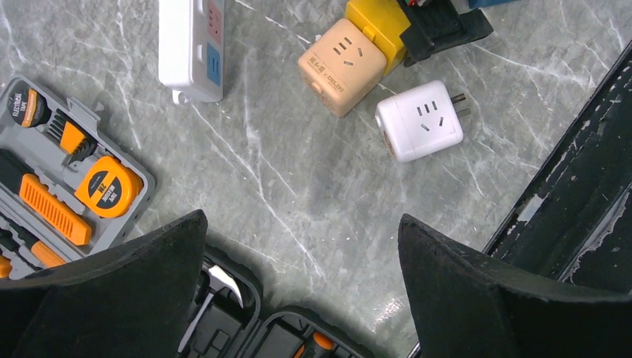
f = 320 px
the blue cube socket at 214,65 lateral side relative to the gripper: left
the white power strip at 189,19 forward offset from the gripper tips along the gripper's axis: 191 mm
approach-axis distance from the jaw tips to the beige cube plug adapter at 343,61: 167 mm
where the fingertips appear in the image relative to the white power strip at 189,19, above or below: below
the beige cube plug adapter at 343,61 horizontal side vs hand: right
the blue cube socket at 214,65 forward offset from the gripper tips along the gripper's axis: 207 mm
